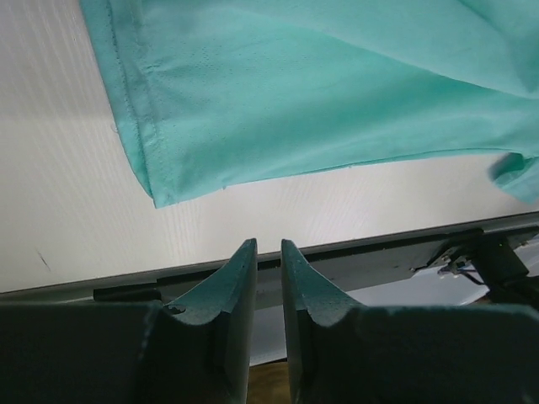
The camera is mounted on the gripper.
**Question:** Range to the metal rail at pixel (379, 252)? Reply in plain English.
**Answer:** 44.7 cm.

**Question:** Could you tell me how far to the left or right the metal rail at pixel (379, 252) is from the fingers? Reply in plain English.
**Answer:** Looks like 14.7 cm right.

